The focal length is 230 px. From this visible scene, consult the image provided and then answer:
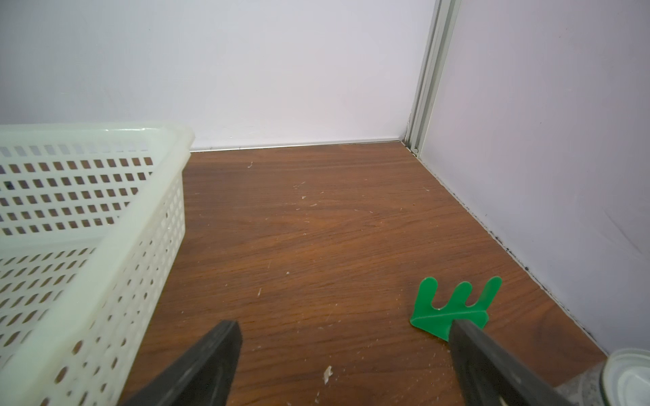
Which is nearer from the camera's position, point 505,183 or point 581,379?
point 581,379

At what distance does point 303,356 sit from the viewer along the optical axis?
179 mm

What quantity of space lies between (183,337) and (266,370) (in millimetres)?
75

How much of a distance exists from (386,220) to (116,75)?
45.5cm

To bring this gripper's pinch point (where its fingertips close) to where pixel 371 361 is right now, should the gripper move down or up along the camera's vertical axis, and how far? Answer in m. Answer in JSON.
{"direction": "down", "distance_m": 0.064}

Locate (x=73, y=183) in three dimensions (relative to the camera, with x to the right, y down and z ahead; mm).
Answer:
(-243, -18, 216)

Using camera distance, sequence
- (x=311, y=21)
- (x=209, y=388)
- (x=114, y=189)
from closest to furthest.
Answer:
(x=209, y=388) → (x=114, y=189) → (x=311, y=21)

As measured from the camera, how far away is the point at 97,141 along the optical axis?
21.0 centimetres

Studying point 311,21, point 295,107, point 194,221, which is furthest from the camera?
point 295,107

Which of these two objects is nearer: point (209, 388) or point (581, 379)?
point (209, 388)

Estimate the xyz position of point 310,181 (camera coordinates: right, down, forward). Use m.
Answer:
(-0.030, -0.035, 0.379)

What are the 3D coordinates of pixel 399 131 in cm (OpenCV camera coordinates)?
(15.5, -14.8, 50.0)

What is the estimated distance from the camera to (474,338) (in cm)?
7.8

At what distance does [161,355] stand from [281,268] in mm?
113

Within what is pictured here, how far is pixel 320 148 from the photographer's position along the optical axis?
0.469 m

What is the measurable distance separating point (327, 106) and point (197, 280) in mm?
350

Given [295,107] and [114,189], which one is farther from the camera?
[295,107]

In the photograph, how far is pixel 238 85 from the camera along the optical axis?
389mm

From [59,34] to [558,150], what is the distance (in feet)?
2.131

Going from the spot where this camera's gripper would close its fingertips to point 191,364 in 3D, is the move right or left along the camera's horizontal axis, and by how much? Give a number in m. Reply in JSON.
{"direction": "left", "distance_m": 0.044}

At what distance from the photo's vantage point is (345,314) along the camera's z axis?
8.12 inches

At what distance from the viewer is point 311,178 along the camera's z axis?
1.269ft

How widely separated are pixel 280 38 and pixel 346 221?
0.295 m

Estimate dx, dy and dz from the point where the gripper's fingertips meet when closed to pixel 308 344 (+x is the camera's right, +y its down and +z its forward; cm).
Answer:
(-1.8, 5.6, 9.0)

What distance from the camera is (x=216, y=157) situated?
429mm

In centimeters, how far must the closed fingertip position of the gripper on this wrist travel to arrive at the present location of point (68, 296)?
12.4

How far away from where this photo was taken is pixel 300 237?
0.278 m
